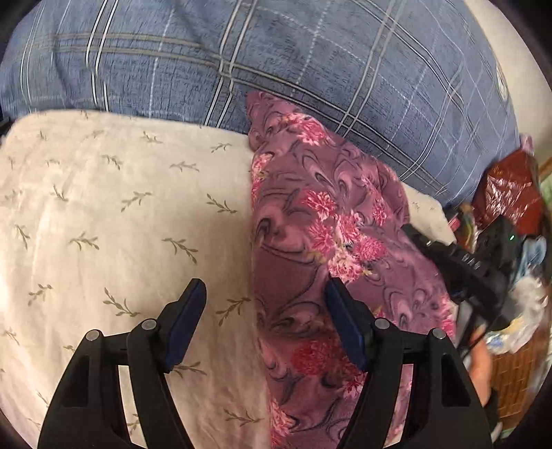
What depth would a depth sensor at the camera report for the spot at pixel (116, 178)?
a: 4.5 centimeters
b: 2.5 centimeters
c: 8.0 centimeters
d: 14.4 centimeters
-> d
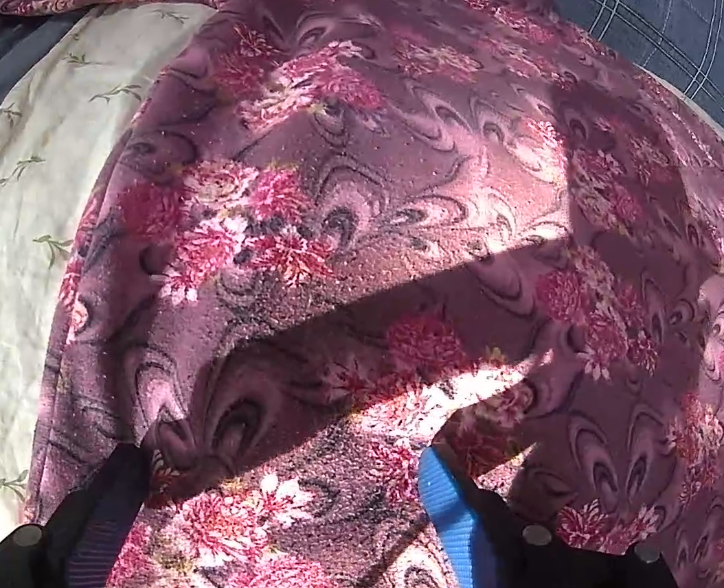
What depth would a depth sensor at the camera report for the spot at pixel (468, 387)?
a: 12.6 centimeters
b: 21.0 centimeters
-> a
